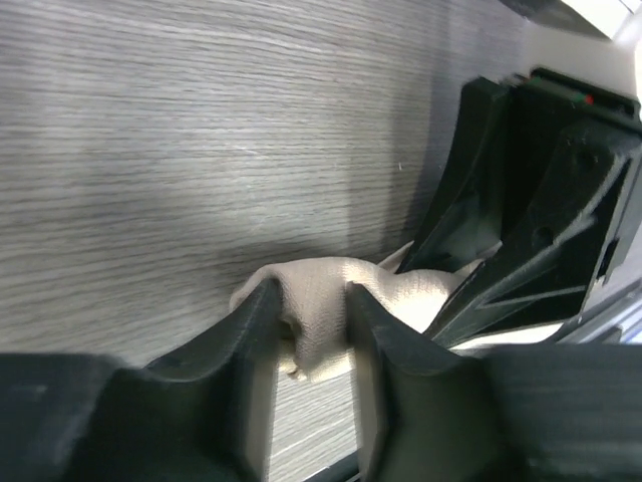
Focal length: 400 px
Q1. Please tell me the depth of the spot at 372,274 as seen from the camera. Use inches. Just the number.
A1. 6.8

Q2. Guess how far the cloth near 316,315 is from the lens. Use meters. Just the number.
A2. 0.141

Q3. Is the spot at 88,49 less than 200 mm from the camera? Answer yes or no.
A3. yes

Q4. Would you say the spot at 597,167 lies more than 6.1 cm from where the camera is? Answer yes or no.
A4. yes

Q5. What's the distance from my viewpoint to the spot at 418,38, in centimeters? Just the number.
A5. 19.6

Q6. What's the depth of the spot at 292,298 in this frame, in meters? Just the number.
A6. 0.141

